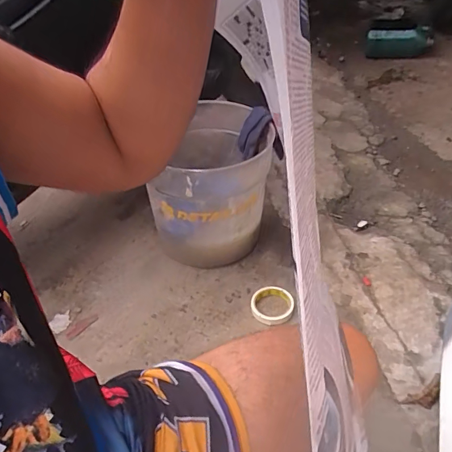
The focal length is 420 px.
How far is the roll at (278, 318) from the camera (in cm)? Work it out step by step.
Opposite edges: (250, 306), (294, 306)
Real span ~ 9.8 cm
Apparent span = 294 - 250 = 44 px
Distance from the camera = focal length * real span / apparent span = 420 * 9.8 / 44 = 93.5 cm
